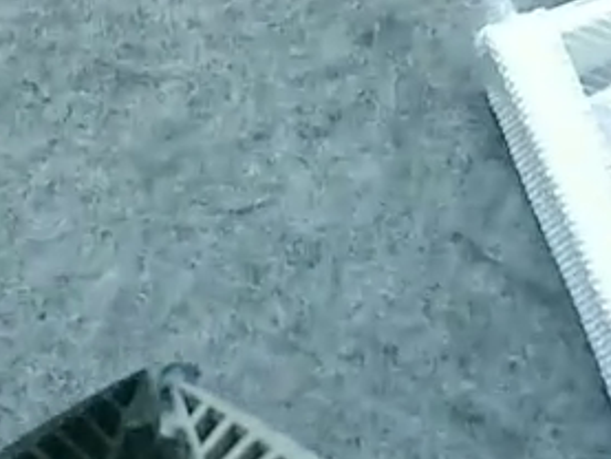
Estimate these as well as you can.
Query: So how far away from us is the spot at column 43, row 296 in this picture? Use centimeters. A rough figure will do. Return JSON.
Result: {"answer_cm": 19}
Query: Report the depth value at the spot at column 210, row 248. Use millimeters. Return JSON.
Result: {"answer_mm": 189}
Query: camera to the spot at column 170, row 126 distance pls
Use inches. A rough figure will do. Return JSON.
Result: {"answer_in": 8}
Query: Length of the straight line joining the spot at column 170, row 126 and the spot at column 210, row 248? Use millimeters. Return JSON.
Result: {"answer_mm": 28}
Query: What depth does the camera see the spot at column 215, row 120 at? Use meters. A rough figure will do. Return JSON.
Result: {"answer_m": 0.20}
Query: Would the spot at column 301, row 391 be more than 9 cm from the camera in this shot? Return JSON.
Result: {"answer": true}
